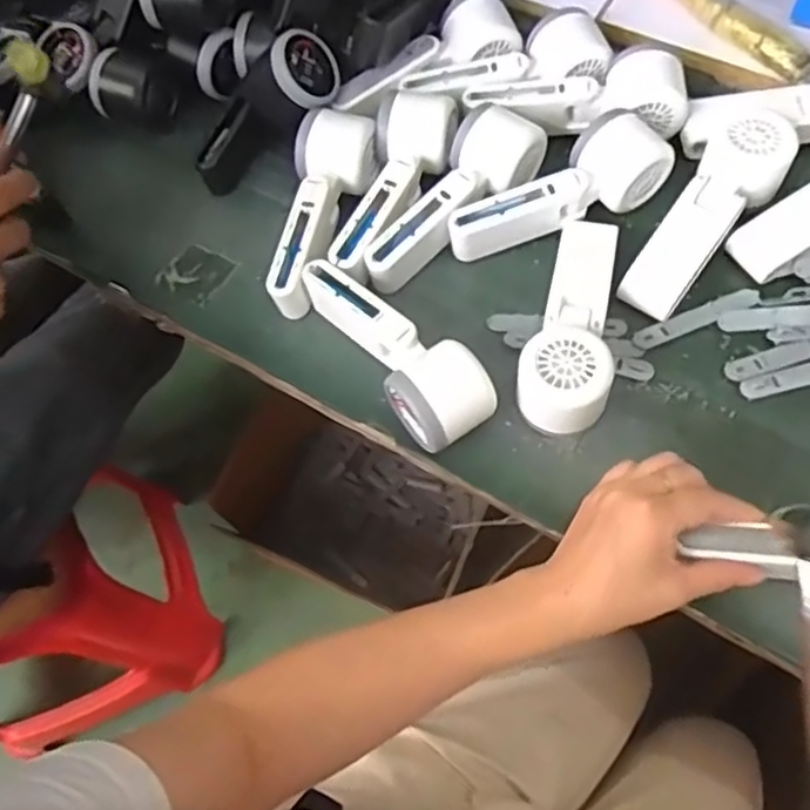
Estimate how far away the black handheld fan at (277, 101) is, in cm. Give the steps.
Edge pixels: (326, 43), (208, 188)
Actual size ≈ 15.1 cm
Size in the image = √((326 − 208)² + (188 − 43)²) = 187 px
Focal length ≈ 730 px
Depth = focal length × actual size / size in the image = 730 × 15.1 / 187 = 58.9 cm
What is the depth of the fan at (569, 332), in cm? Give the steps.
Edge pixels: (570, 222), (563, 435)
Actual size ≈ 14.4 cm
Size in the image = √((570 − 563)² + (435 − 222)²) = 213 px
Depth = focal length × actual size / size in the image = 730 × 14.4 / 213 = 49.4 cm
